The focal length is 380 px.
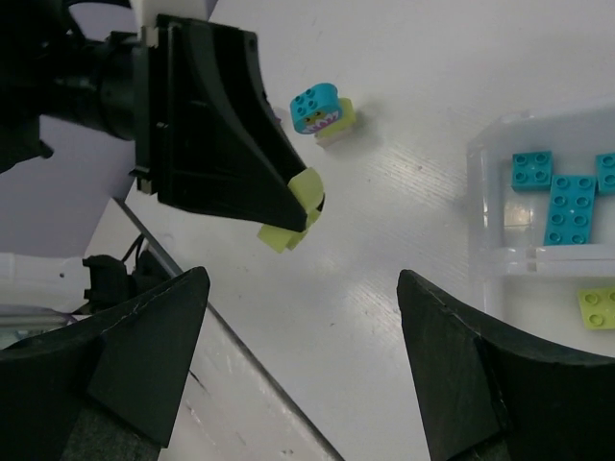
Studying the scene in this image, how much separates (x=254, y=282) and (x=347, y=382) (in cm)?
19.2

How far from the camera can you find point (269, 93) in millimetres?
585

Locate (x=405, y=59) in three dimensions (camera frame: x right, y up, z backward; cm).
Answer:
(10.9, 20.5, -45.4)

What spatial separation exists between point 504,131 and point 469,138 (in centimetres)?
8.3

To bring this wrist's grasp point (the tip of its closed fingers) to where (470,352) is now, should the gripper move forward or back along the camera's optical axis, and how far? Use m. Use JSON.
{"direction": "back", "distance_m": 0.071}

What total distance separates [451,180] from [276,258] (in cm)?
25.0

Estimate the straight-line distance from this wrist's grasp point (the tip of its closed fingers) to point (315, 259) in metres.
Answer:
0.332

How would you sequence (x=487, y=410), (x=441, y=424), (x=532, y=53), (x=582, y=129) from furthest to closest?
1. (x=532, y=53)
2. (x=582, y=129)
3. (x=441, y=424)
4. (x=487, y=410)

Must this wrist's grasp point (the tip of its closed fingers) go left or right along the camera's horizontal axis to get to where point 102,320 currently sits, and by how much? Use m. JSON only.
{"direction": "left", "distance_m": 0.046}

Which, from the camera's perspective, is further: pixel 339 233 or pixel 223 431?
pixel 223 431

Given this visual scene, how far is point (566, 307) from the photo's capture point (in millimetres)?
317

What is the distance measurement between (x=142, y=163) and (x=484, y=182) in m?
0.279

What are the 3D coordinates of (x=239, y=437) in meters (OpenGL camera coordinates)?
(-0.101, -0.280, -0.501)

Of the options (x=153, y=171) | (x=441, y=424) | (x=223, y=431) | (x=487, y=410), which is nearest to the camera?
(x=487, y=410)

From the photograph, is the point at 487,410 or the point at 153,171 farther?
the point at 153,171

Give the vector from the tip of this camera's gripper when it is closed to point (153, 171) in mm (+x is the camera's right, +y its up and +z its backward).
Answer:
(-85, 50, -60)

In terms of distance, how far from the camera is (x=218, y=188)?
0.216 metres

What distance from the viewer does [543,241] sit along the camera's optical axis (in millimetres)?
337

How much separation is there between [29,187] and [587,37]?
86.7cm

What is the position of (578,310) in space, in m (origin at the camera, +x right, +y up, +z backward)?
(0.220, -0.069, -0.312)

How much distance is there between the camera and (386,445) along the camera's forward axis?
0.386m

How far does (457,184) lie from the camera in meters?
0.391

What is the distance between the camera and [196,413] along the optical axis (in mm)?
562

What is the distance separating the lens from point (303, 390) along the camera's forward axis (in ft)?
1.494

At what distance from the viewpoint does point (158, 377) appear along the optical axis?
4.01 inches

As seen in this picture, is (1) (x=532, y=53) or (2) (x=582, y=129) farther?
(1) (x=532, y=53)

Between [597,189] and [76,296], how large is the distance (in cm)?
59.9
